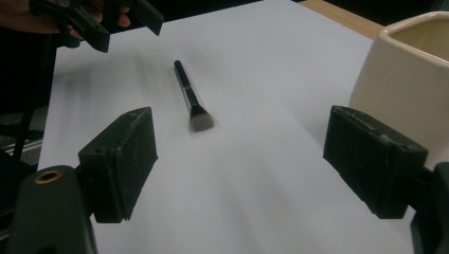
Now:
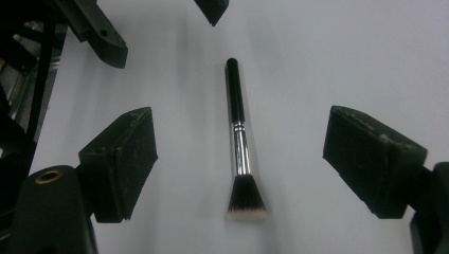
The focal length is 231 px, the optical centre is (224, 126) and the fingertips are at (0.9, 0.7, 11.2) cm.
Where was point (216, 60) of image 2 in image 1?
[166, 67]
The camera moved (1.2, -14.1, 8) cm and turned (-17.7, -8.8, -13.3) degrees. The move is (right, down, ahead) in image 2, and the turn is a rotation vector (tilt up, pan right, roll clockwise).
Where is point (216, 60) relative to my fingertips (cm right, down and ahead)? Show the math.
In image 1: (166, 67)
Lens distortion: small
Corrected for the turn = (166, 67) rotated by (17.7, 8.8, 13.3) degrees = (223, -25)
Parallax in y = -25 - 60 = -85 px
Pixels from centre = -25 - 126 = -151 px
Depth = (focal length · move down - pixels from centre · move ahead) / parallax = (231 · (-14.1) - (-151) · 8) / (-85) = (-3257.1 - (-1208)) / (-85) = -2049.1 / (-85) = 24.1 cm
Right of the camera = (x - centre x) · depth / focal length = (216 - 224) · 24.1 / 231 = -0.8 cm
Down from the camera = (y - centre y) · depth / focal length = (60 - 126) · 24.1 / 231 = -6.9 cm
From the fingertips = (right, down, depth) - fingertips = (-0.8, -6.9, 24.1) - (0.9, 0.7, 11.2) = (-1.7, -7.6, 12.9) cm
Between the fingers? no
